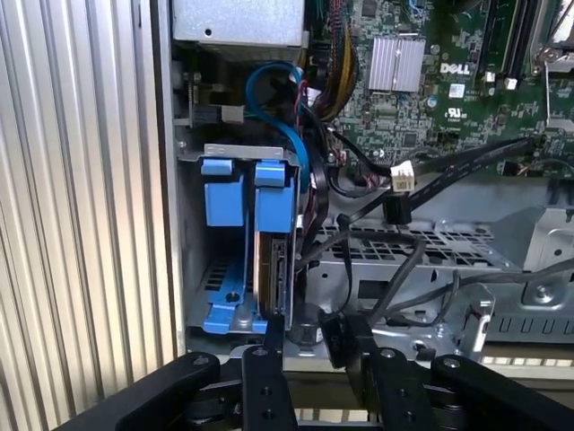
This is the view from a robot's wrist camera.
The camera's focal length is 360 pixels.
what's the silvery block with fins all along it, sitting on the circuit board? it's a heatsink.
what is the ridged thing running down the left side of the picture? it's a corrugated, light-coloured surface with vertical ridges.
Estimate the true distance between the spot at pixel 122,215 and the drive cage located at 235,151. 230 mm.
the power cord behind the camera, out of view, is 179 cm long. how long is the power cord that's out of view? the power cord is 179 cm long.
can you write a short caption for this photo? a black robot gripper reaches into an open desktop computer case.
